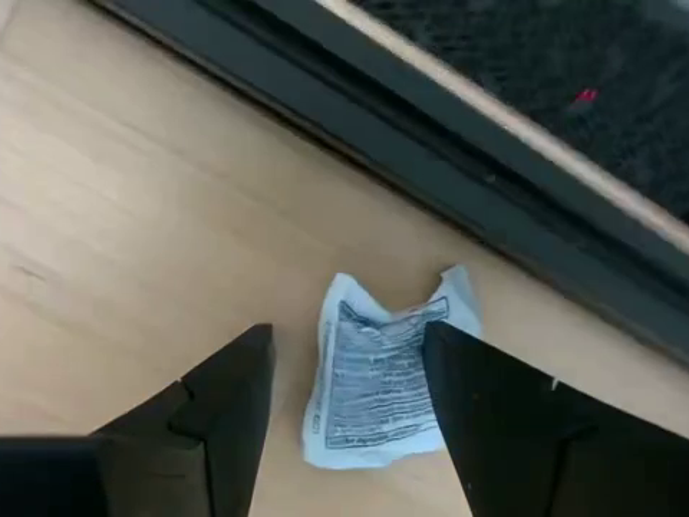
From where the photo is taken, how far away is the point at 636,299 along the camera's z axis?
135mm

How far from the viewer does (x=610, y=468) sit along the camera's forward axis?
0.052 metres

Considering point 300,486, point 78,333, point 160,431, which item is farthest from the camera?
point 300,486

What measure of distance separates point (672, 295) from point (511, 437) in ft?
0.311

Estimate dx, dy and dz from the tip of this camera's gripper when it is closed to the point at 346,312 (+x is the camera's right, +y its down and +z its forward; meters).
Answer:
(0.000, -0.006, 0.004)

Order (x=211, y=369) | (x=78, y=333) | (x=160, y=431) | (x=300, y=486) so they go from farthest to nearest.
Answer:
(x=300, y=486) > (x=78, y=333) > (x=211, y=369) > (x=160, y=431)

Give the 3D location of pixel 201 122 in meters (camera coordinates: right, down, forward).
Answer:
(-0.031, -0.029, 0.098)

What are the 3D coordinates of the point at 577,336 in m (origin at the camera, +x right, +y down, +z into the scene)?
(0.063, 0.021, 0.133)

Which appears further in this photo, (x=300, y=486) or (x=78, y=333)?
(x=300, y=486)

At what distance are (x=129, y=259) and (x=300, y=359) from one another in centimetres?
4.7

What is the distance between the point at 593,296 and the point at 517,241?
2.8 cm

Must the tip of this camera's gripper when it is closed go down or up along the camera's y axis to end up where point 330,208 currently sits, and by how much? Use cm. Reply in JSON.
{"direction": "up", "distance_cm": 3.1}

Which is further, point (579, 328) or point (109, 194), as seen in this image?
point (579, 328)

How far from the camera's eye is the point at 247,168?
0.103m

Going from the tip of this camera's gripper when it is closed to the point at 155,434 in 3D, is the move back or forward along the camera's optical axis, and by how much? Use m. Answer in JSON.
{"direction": "back", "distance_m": 0.054}

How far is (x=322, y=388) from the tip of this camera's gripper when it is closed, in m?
0.016

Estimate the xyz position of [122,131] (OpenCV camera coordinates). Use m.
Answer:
(-0.047, -0.027, 0.094)

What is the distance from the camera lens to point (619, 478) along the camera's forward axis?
5.1cm

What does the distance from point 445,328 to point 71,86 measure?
0.094 m

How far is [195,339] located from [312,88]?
6.4 centimetres

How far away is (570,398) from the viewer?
7.0 cm

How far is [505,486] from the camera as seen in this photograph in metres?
0.073

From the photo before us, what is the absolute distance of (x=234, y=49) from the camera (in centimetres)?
9.9

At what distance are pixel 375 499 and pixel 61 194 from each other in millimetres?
113

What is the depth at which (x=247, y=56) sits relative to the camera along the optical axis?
0.327ft

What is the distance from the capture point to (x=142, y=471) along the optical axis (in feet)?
0.128

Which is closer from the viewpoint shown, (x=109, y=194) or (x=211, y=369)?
(x=211, y=369)
